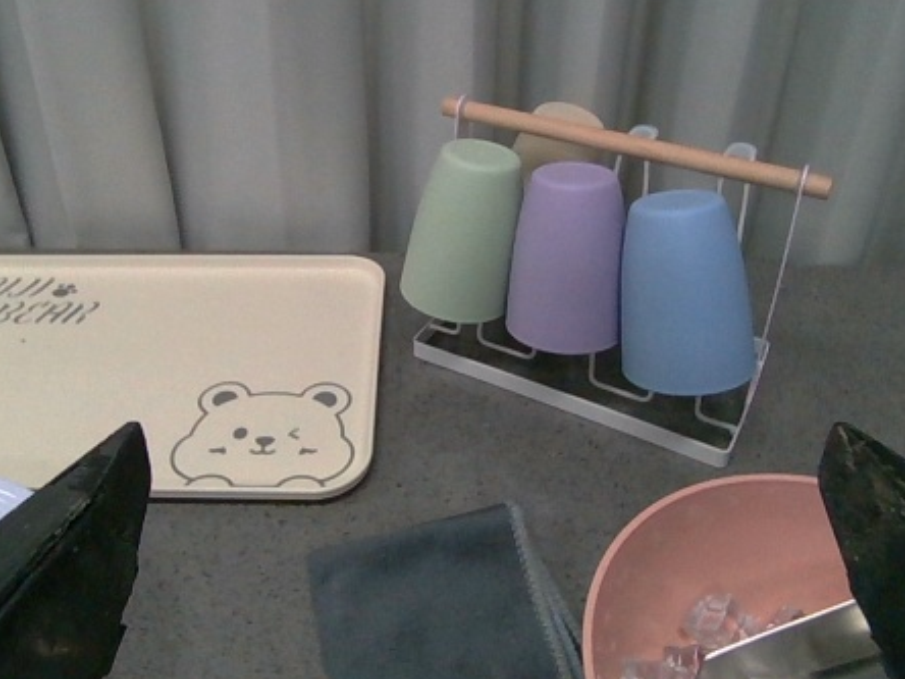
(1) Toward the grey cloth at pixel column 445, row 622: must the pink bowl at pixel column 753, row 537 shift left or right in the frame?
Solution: left
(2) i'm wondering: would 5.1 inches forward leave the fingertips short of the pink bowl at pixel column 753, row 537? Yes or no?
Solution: Yes.
